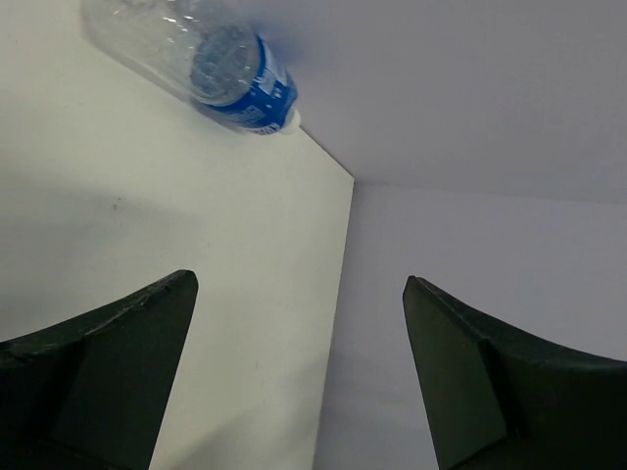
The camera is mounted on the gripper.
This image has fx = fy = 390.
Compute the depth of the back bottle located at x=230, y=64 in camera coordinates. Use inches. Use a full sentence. By my estimate, the back bottle located at x=230, y=64 is 10.9 inches from the camera.
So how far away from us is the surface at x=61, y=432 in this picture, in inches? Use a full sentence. The z-distance from the camera to the surface at x=61, y=432 is 2.9 inches.
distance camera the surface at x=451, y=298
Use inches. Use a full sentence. The surface at x=451, y=298 sits 4.5 inches from the camera.
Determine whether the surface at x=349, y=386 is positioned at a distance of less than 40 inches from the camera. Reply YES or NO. YES
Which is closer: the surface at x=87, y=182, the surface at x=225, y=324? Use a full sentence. In this photo, of the surface at x=87, y=182 and the surface at x=225, y=324, the one closer to the camera is the surface at x=87, y=182.
